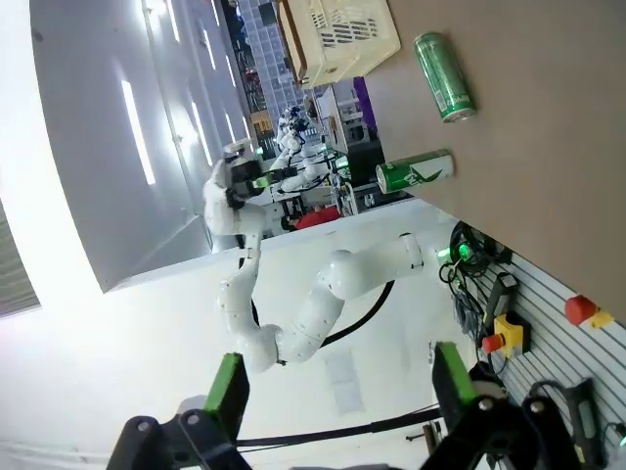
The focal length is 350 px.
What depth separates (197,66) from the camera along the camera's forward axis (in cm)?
438.6

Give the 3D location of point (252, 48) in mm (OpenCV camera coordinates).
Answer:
(-999, -3184, 5134)

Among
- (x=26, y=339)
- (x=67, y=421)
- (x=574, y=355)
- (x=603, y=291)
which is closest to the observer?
(x=603, y=291)

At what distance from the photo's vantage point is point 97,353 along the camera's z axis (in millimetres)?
2030

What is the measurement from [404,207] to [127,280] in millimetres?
1762

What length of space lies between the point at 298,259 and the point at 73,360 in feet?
6.154

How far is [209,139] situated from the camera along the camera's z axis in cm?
462.3

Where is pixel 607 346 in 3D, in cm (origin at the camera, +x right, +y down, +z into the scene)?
(44.9, 15.8, 38.4)

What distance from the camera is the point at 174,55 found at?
3.680 m

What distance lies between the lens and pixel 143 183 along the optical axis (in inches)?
109.58

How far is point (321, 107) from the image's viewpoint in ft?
9.982

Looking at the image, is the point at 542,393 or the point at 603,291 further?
the point at 542,393

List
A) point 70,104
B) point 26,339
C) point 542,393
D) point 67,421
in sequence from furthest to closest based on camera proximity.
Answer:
point 67,421 > point 26,339 > point 70,104 > point 542,393

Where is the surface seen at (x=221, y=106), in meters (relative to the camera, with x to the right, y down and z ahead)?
(-1.480, -2.188, 5.250)

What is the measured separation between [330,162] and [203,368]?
1.887 meters

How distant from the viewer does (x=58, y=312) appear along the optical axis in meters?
1.963

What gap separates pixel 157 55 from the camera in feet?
10.616

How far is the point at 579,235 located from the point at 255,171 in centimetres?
74.5

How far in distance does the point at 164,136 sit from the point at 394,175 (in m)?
3.367

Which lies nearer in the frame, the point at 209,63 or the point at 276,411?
the point at 276,411

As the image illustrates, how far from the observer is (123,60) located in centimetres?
257.9

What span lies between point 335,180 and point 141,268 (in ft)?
5.847

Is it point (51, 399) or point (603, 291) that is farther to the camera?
point (51, 399)
